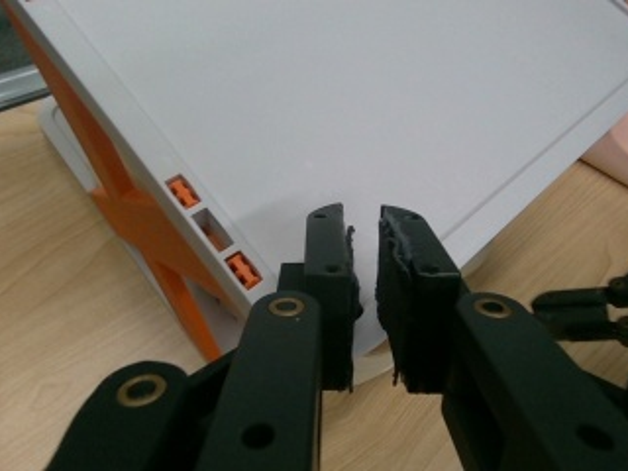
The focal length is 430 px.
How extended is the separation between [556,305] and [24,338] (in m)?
0.309

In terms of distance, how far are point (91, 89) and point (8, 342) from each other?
19.0 centimetres

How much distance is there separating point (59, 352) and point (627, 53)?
12.93 inches

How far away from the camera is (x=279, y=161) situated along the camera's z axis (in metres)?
0.125

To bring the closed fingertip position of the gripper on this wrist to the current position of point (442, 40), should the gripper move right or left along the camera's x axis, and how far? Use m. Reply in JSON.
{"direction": "right", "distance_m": 0.039}

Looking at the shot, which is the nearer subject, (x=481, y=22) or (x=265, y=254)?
(x=265, y=254)

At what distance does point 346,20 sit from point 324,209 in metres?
0.087

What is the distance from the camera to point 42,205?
277 mm

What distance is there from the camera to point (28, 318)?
0.246m

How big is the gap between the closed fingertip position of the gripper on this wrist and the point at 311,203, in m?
0.019

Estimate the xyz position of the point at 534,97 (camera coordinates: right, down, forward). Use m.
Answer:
(0.086, -0.054, 0.163)

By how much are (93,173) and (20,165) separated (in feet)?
0.171

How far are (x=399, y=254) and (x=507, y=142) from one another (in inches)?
3.48

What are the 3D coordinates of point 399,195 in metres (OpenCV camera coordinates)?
(0.026, -0.012, 0.130)

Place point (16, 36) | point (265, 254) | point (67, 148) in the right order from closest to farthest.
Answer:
1. point (265, 254)
2. point (67, 148)
3. point (16, 36)

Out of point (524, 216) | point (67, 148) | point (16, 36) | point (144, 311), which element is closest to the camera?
point (144, 311)

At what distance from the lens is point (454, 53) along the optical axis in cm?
16.3

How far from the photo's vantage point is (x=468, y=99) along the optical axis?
15.4 centimetres

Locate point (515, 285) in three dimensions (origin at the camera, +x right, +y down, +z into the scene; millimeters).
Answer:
(157, 39, 330)

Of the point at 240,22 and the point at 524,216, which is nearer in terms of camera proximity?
the point at 240,22

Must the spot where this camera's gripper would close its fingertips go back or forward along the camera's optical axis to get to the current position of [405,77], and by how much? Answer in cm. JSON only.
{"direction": "forward", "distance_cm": 3.9}

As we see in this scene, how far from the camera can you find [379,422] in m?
0.264

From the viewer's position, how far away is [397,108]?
0.472 ft

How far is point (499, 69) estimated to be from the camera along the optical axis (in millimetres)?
165

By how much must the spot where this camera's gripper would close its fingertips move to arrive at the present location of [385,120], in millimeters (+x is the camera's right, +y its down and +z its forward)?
(12, -40, 29)

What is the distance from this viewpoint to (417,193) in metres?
0.131
